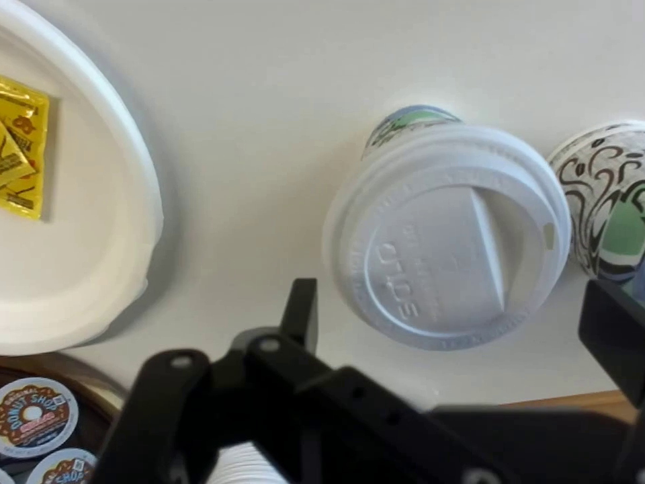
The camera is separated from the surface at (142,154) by 270 millimetres.
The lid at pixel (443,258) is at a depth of 170 millimetres.
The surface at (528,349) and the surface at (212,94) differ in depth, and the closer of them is the surface at (212,94).
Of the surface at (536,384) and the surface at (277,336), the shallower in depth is the surface at (277,336).
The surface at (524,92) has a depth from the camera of 259 millimetres.
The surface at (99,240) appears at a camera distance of 315 millimetres.
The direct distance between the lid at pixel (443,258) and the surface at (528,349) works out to 209 millimetres.
